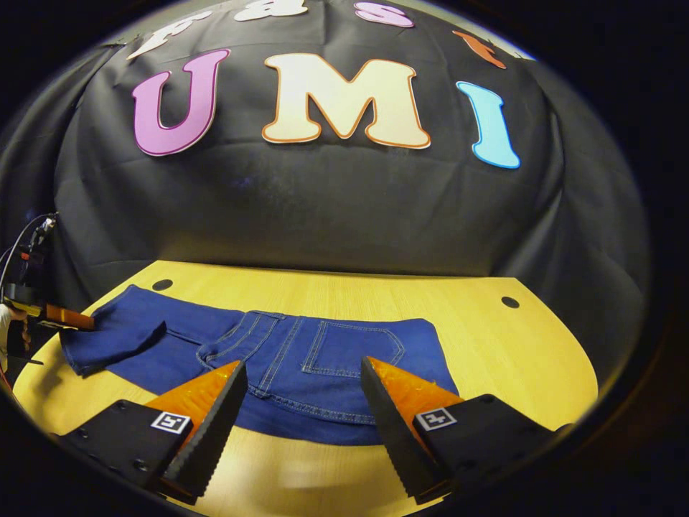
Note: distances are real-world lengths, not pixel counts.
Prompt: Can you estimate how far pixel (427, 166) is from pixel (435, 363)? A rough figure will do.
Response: approx. 455 millimeters

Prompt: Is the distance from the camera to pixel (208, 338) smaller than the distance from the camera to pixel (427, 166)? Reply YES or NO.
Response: YES

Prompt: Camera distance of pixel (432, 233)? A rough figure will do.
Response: approx. 547 millimeters

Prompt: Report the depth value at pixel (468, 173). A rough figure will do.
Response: approx. 477 millimeters

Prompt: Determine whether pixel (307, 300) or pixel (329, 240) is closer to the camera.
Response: pixel (307, 300)

